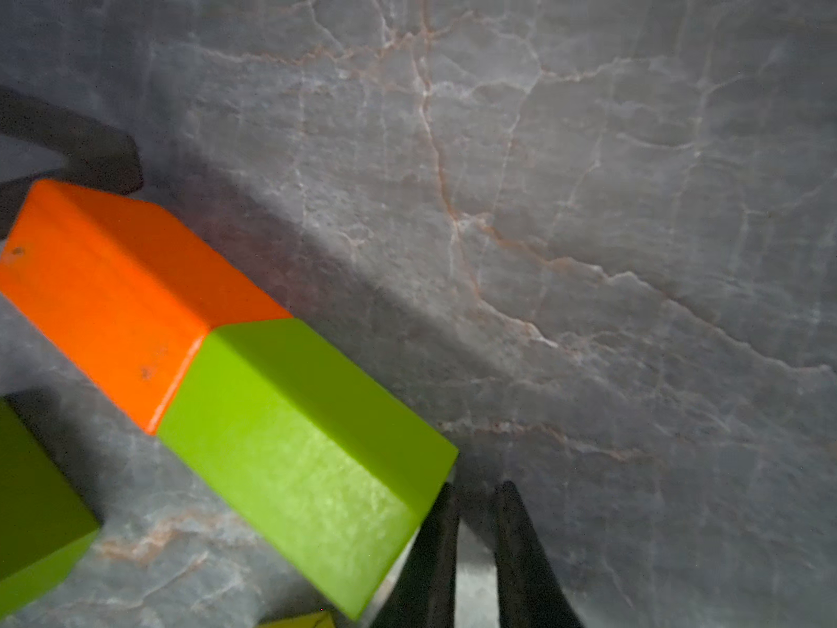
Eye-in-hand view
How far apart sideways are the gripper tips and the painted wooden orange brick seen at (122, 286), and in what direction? 8.0 cm left
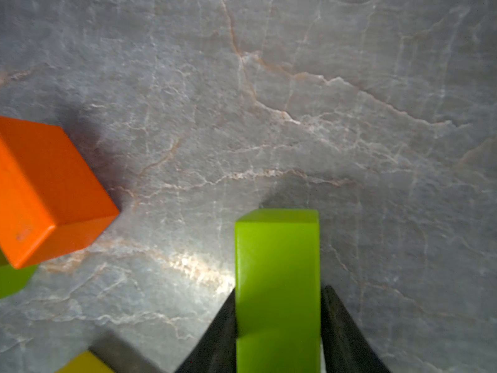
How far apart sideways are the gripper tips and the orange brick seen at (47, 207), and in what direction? 9.7 cm left
